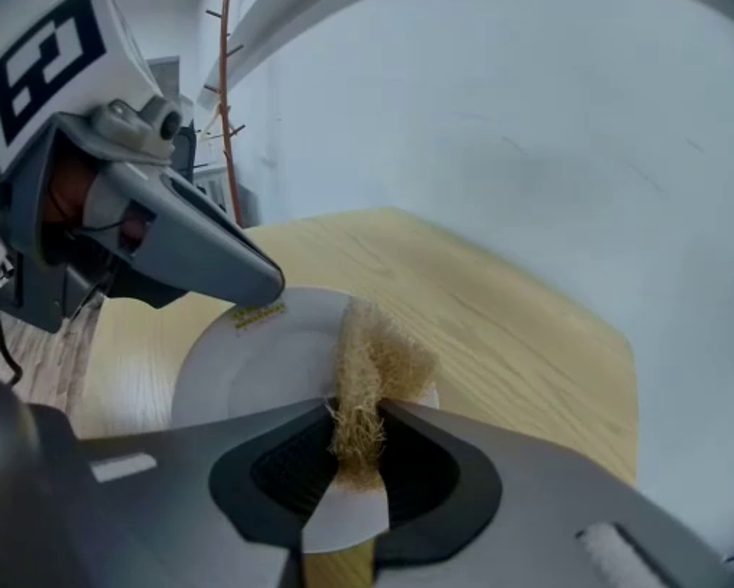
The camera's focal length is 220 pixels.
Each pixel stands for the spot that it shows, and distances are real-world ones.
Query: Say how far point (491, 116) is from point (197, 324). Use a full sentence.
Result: As the crow flies, point (491, 116) to point (197, 324) is 51.3 cm.
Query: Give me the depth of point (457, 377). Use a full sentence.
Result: The camera sees point (457, 377) at a depth of 17.2 cm.
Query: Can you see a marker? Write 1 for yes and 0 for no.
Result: 0
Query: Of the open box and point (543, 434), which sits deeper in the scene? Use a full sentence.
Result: The camera can't see the open box from here.
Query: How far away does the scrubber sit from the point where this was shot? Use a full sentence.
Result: The scrubber appears at a camera distance of 11.1 cm.
